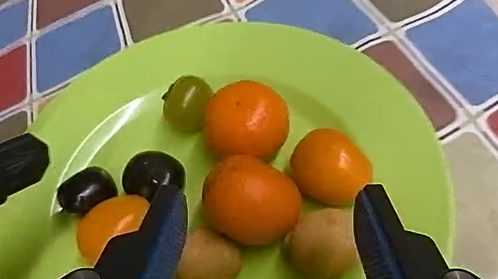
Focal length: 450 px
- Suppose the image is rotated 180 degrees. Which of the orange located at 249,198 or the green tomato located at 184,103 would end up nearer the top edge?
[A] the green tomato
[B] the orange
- B
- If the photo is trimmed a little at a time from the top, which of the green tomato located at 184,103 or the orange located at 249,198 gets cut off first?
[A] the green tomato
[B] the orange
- A
